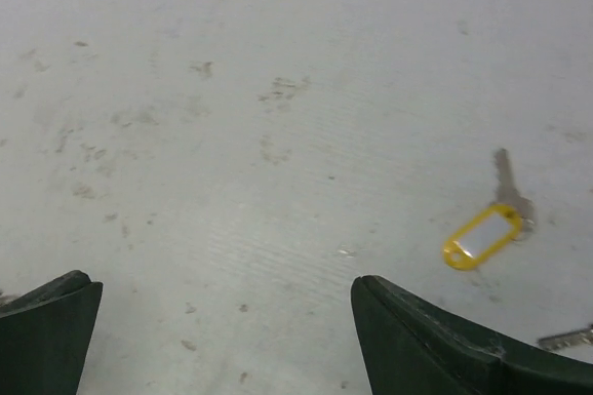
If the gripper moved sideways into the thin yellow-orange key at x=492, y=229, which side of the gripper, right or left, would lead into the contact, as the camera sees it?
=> right
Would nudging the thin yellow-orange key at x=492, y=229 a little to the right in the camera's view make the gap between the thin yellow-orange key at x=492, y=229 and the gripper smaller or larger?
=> larger
